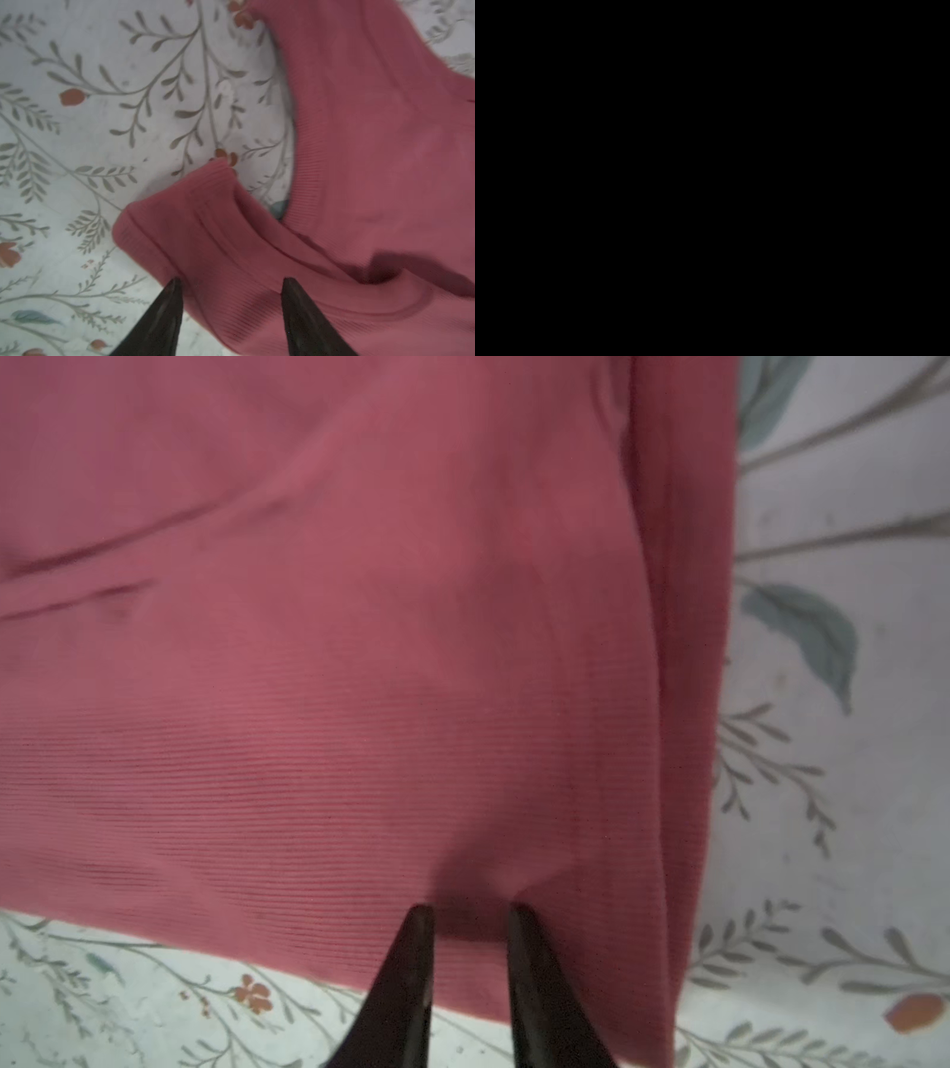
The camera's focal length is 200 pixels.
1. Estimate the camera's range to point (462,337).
Point (462,337) is at a depth of 0.156 meters.
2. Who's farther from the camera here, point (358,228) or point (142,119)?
Comparing point (358,228) with point (142,119), the object at greater depth is point (358,228).
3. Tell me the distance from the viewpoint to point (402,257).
Seen from the camera, point (402,257) lies at a depth of 0.149 meters.
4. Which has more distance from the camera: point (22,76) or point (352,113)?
Of point (352,113) and point (22,76), the one farther from the camera is point (352,113).
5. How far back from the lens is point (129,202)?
The estimated depth of point (129,202) from the camera is 0.106 meters.
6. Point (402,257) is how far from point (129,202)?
The real-world distance between point (129,202) and point (402,257) is approximately 0.189 meters.
